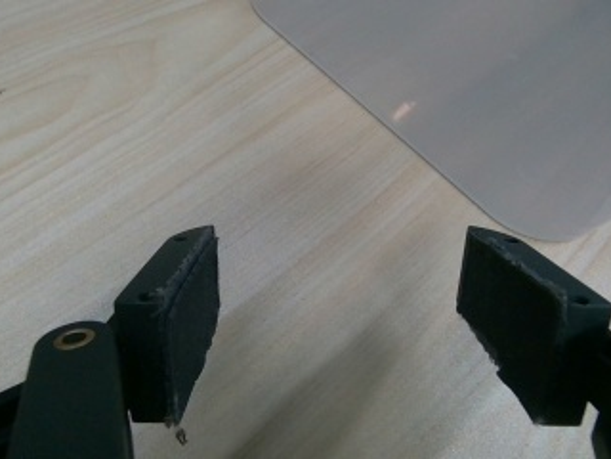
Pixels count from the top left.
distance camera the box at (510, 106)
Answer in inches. 6.8
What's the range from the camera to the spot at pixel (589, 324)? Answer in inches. 2.6
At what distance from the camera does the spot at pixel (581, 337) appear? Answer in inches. 2.7
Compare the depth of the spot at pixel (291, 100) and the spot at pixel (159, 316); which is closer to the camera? spot at pixel (159, 316)
